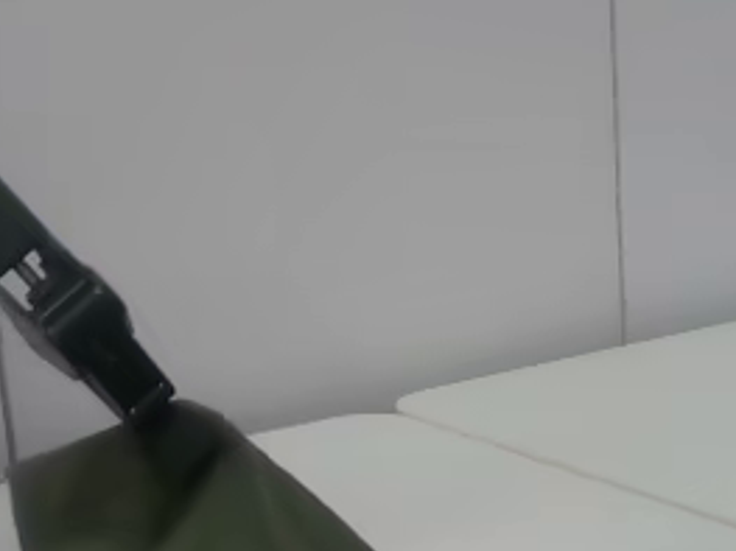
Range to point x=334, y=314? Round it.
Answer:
93 cm.
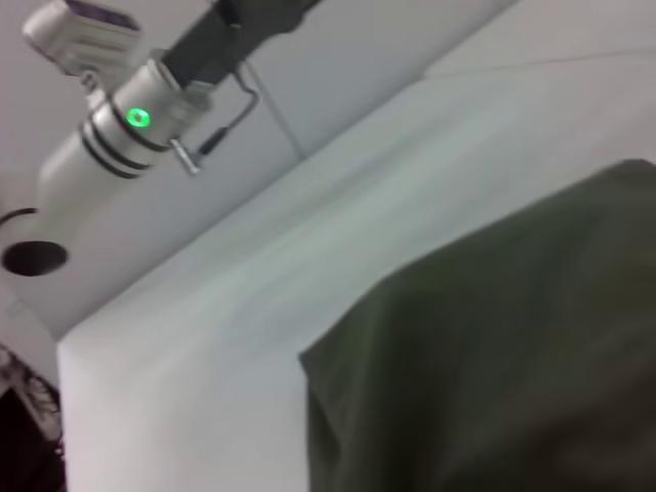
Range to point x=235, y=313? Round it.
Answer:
55 cm.
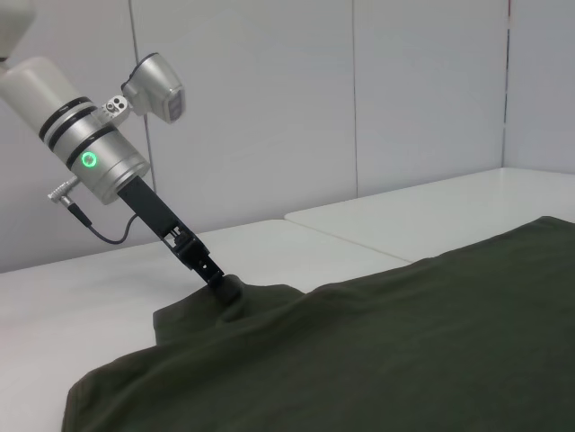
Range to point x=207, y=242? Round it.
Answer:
81 cm.
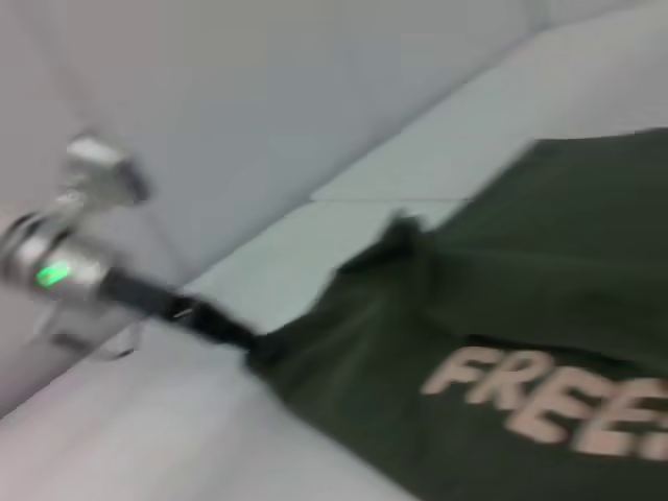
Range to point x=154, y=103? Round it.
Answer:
84 cm.
